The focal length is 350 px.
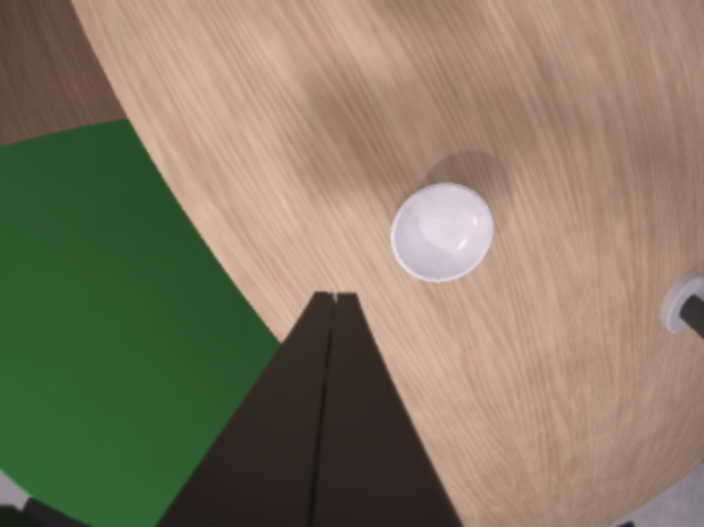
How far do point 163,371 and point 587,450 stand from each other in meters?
0.79

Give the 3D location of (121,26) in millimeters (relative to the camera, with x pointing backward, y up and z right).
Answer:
(-213, 203, -202)

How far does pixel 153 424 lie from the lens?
1.551 ft

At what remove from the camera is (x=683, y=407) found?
48.1 cm

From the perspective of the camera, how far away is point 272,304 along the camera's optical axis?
1.093ft

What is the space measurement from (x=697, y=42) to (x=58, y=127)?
5.657 ft

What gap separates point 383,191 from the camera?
28.6 cm

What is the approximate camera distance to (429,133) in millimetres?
265

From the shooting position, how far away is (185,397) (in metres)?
0.57

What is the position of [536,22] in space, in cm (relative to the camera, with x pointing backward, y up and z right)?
(-21.9, 20.0, 15.4)

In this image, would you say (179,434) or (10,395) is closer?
(10,395)

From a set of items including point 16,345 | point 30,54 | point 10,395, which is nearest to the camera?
point 10,395

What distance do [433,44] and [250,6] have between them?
146mm

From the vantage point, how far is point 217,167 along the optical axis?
27.5 cm

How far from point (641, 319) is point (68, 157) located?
97.5 cm

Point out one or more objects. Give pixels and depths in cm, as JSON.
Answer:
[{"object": "bowl", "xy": [441, 232], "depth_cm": 29.9}]

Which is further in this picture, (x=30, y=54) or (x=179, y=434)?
(x=30, y=54)

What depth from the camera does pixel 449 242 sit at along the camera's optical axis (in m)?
0.30
